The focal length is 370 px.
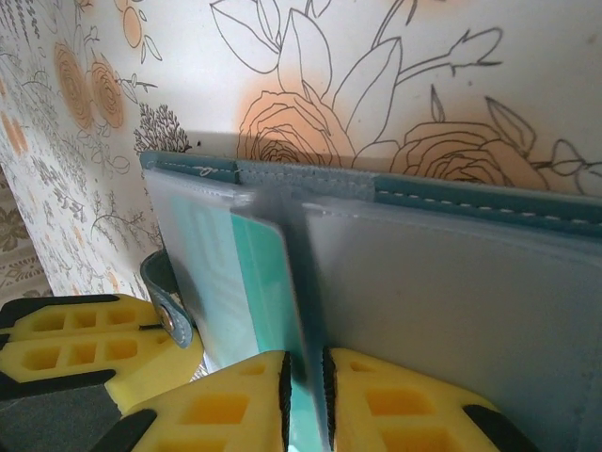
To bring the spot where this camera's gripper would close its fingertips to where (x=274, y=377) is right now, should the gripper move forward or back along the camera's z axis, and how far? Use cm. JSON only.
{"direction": "back", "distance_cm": 1.9}

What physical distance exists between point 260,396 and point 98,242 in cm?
22.0

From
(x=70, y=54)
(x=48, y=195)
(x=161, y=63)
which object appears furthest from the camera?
(x=48, y=195)

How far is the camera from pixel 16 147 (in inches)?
13.06

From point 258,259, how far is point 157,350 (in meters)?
0.069

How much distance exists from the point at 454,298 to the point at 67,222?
0.315m

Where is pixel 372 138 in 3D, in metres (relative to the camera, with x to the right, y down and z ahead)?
(0.013, -0.017, 0.071)

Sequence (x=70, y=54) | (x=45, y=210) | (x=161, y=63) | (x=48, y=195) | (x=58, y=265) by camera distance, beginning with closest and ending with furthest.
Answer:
1. (x=161, y=63)
2. (x=70, y=54)
3. (x=48, y=195)
4. (x=45, y=210)
5. (x=58, y=265)

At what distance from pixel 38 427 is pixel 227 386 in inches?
3.14

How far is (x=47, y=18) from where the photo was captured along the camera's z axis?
0.167 metres

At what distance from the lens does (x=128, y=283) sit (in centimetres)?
22.8

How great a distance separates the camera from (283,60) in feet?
0.260

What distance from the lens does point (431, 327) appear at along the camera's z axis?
6.8 centimetres

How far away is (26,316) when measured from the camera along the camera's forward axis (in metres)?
0.134

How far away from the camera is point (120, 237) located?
0.674ft

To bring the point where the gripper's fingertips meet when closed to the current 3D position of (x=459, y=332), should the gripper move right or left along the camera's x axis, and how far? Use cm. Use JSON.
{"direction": "right", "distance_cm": 2.6}

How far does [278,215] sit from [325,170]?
0.048 feet

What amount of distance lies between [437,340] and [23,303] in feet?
0.497

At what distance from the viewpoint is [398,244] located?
0.215ft

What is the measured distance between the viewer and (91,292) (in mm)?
323

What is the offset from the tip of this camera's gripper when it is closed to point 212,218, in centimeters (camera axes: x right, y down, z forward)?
(-2.5, -3.7, 0.4)

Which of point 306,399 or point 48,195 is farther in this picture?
point 48,195

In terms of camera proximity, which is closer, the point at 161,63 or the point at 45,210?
the point at 161,63

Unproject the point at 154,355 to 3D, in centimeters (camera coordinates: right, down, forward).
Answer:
(-5.2, 4.5, 12.8)

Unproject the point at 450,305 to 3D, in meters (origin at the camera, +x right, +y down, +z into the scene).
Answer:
(0.025, 0.014, 0.063)

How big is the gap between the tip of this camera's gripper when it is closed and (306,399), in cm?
1.2

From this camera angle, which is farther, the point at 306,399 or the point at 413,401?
the point at 306,399
